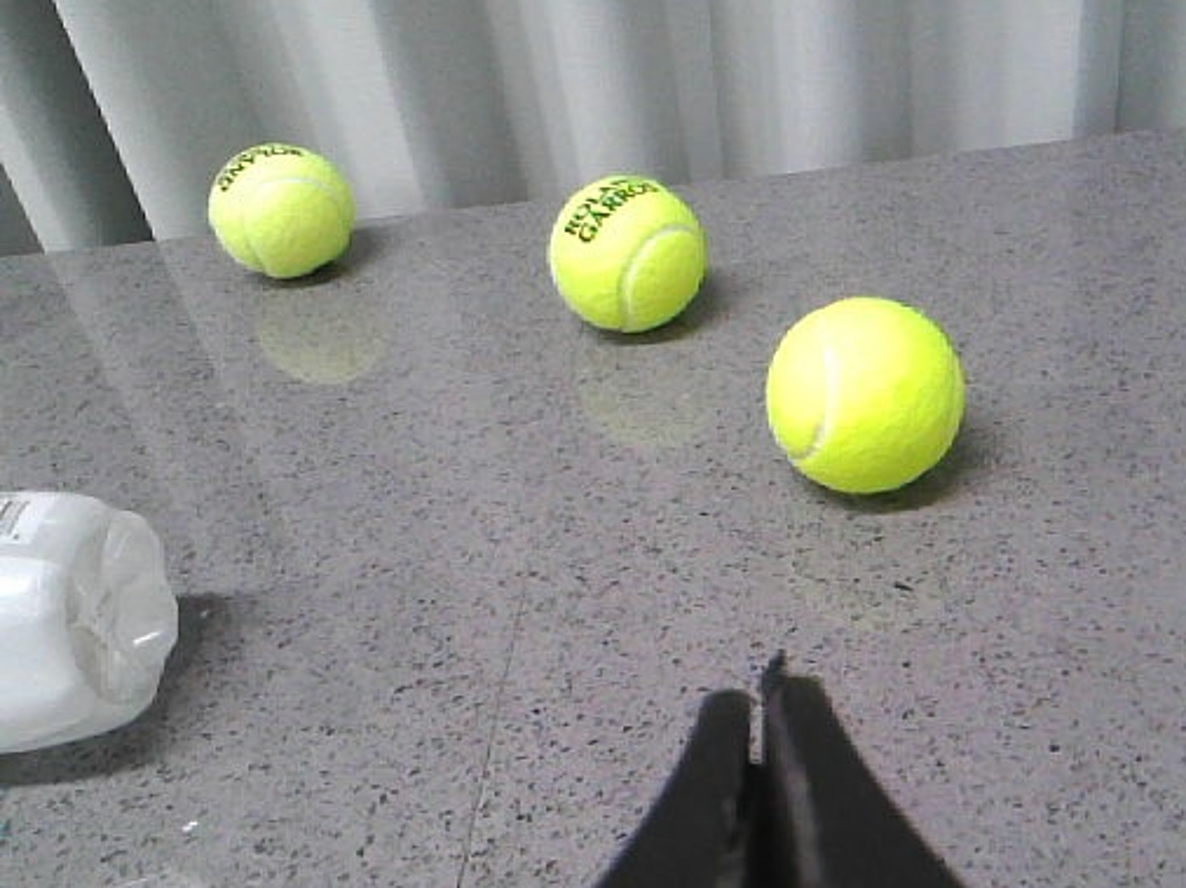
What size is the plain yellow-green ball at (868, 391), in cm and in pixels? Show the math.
Actual span ≈ 6.5 cm
Edge pixels: (782, 449), (946, 340)
Span in the image = √((946 - 782)² + (449 - 340)²) = 197 px
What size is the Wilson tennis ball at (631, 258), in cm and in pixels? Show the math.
Actual span ≈ 6.6 cm
Edge pixels: (570, 197), (681, 308)
Span in the image = √((681 - 570)² + (308 - 197)²) = 157 px
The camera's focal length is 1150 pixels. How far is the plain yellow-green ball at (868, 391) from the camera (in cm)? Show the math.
Depth = focal length · actual span / span in the image = 1150 · 6.5 / 197 = 37.9 cm
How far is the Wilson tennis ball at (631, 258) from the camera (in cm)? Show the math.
Depth = focal length · actual span / span in the image = 1150 · 6.6 / 157 = 48.3 cm
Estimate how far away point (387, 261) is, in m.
0.608
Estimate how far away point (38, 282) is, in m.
0.633
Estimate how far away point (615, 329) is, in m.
0.503
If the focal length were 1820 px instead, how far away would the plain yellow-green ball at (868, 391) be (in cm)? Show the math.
Depth = focal length · actual span / span in the image = 1820 · 6.5 / 197 = 60.1 cm
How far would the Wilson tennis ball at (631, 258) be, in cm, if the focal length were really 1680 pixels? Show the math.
Depth = focal length · actual span / span in the image = 1680 · 6.6 / 157 = 70.6 cm
